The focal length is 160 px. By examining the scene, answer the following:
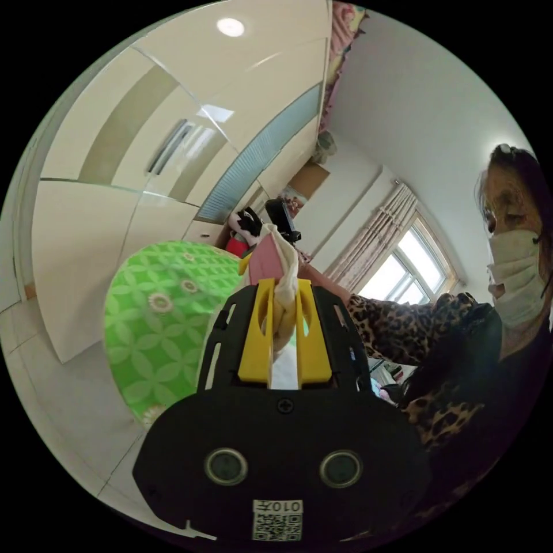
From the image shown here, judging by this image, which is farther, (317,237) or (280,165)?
(317,237)

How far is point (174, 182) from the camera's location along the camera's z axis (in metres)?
0.657

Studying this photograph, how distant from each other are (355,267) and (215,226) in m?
2.102

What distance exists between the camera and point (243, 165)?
1071 mm

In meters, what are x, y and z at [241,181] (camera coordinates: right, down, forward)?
(-0.322, -0.880, 1.235)

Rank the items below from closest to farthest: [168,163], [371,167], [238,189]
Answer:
[168,163], [238,189], [371,167]

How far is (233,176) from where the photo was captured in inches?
42.91

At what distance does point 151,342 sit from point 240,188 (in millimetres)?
1425

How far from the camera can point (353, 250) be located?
2399mm

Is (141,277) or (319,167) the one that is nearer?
(141,277)

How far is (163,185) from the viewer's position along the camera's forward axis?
0.601 metres

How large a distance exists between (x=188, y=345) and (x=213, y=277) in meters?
0.422

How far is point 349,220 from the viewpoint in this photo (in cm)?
249.0

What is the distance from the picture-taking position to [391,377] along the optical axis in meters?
2.871

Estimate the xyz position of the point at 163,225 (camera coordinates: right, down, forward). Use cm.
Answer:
(-69.9, -34.4, 80.6)

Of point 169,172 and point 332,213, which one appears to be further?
point 332,213

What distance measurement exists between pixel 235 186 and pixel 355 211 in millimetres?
2119

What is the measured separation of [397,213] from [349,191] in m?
0.910

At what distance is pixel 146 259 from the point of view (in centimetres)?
46.9

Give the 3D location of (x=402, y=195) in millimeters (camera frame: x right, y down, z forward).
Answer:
(2165, -1509, 2086)

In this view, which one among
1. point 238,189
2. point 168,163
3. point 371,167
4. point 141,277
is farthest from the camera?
point 371,167

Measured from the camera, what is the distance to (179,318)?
0.403 m

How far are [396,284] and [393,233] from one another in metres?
1.251
